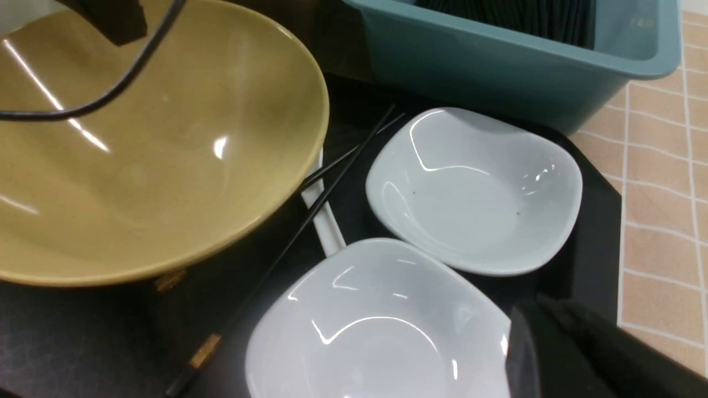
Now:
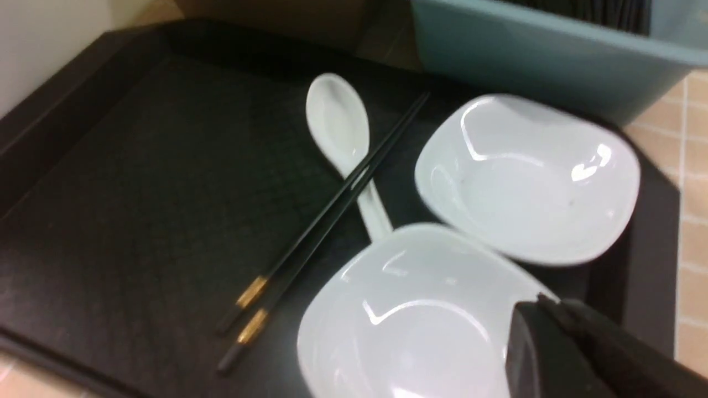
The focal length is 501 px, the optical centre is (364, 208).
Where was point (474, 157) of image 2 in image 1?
[425, 168]
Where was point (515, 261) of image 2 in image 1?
[463, 272]
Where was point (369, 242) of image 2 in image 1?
[322, 258]
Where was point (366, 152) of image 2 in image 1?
[319, 167]
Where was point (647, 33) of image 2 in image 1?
[591, 44]
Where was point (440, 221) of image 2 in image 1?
[392, 235]
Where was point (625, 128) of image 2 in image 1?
[570, 137]
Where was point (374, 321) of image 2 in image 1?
[325, 341]
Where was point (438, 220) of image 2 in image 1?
[391, 234]
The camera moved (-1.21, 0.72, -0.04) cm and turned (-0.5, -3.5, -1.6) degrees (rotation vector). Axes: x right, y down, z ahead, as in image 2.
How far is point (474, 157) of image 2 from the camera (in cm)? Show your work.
In image 1: (425, 168)
Lens distortion: small
With the camera's turn undone = (425, 168) rotated by (0.5, 3.5, 1.6) degrees = (458, 165)
Shift in x = 458 - 474 = -16 px
Pixels from centre = 458 - 364 = 94 px
Depth = (focal length * move right - pixels from centre * move ahead) / shift = (501 * (-1.21) - 94 * (-0.04)) / (-16) = (-606.21 - (-3.76)) / (-16) = -602.45 / (-16) = 37.7 cm
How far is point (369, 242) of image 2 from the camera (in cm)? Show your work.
In image 1: (322, 258)
Lens distortion: small
With the camera's turn undone = (322, 258) rotated by (0.5, 3.5, 1.6) degrees = (351, 253)
Shift in x = 351 - 369 = -18 px
Pixels from centre = 351 - 364 = -13 px
Depth = (focal length * move right - pixels from centre * move ahead) / shift = (501 * (-1.21) - (-13) * (-0.04)) / (-18) = (-606.21 - 0.52) / (-18) = -606.73 / (-18) = 33.7 cm
